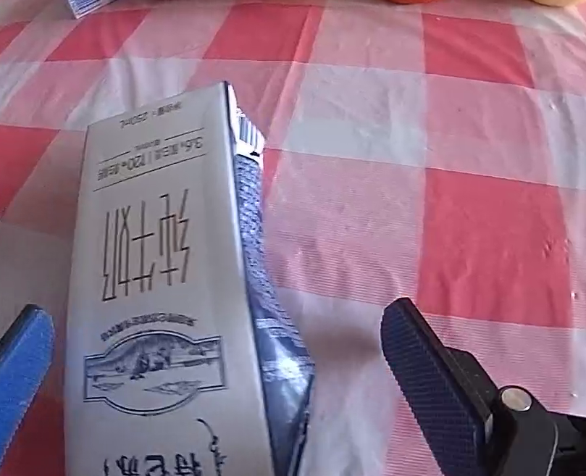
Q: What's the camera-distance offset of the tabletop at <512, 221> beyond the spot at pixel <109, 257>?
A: The distance from the camera to the tabletop at <512, 221> exceeds that to the spot at pixel <109, 257> by 0.028 meters.
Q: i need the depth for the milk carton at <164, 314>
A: The picture puts the milk carton at <164, 314> at a depth of 0.106 meters.
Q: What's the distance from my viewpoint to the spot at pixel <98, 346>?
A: The camera's distance to the spot at pixel <98, 346> comes out to 0.105 meters.
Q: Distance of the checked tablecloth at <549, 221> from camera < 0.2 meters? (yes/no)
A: yes
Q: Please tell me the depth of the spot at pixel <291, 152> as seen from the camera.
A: In this image, the depth of the spot at pixel <291, 152> is roughly 0.170 meters.
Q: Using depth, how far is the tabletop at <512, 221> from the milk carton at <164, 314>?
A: The tabletop at <512, 221> and the milk carton at <164, 314> sit about 0.119 meters from each other.
